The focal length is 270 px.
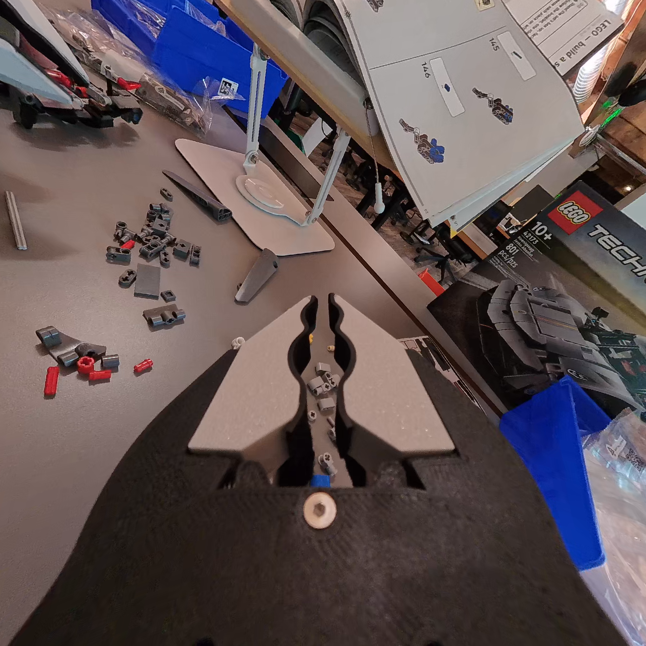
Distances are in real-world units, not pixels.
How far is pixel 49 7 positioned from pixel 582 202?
80.2cm

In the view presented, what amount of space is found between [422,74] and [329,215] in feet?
0.927

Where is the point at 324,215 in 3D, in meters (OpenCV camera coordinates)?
(0.003, -0.201, 0.507)

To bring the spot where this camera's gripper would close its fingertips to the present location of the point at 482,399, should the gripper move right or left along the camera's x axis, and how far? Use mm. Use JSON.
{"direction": "right", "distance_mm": 240}

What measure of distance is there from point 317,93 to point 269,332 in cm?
29.0

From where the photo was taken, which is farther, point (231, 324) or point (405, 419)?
point (231, 324)

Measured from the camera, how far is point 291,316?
0.367 feet

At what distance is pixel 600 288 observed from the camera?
0.347 m

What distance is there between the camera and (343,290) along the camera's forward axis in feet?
1.247

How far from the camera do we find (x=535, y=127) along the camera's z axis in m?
0.272

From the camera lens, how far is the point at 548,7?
289mm

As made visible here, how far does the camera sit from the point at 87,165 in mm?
256

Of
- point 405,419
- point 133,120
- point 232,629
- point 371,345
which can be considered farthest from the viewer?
point 133,120

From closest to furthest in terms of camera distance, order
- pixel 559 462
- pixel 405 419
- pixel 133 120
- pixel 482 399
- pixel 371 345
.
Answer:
pixel 405 419
pixel 371 345
pixel 559 462
pixel 133 120
pixel 482 399

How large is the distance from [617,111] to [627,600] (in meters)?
7.468

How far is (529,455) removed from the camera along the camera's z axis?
279mm

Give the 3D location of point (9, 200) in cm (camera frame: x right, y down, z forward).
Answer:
(-21.9, -8.6, 19.0)

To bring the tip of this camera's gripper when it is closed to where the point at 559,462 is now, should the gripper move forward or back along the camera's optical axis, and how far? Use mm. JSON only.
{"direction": "forward", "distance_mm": 85}

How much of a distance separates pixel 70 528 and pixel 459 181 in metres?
0.358

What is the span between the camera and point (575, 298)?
36.4 cm

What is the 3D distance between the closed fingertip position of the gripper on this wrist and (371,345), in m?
0.063

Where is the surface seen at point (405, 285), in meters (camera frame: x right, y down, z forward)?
(0.159, -0.071, 0.518)

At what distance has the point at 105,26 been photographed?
16.21 inches

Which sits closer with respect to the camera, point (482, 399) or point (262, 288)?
point (262, 288)

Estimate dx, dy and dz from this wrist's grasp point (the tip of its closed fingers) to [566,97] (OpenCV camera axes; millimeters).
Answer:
(250, -217, 126)

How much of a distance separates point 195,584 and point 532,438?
368 millimetres

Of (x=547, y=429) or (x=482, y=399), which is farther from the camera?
(x=482, y=399)
